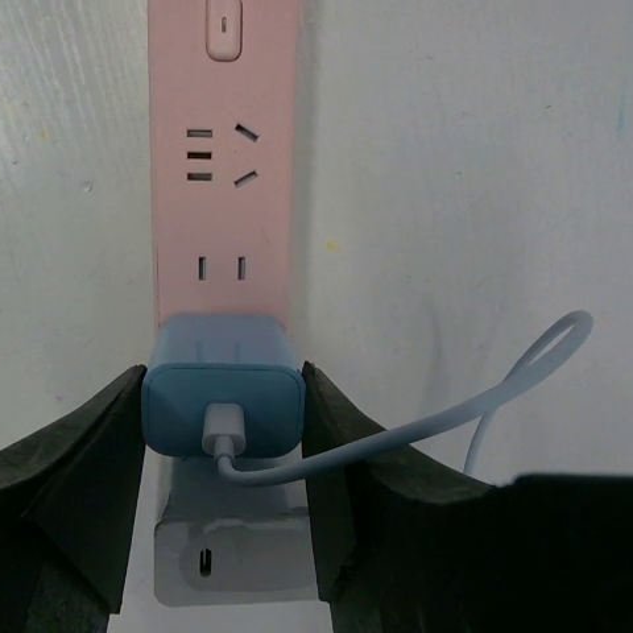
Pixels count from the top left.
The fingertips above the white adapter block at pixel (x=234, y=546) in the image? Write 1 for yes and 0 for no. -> 1
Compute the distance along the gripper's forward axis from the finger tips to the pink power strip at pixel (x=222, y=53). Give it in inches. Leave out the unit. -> 2.8
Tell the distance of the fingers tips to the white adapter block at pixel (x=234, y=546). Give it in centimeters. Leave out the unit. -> 4.5
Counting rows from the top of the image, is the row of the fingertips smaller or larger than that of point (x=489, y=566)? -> smaller
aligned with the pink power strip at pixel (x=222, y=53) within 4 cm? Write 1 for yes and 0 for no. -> 0
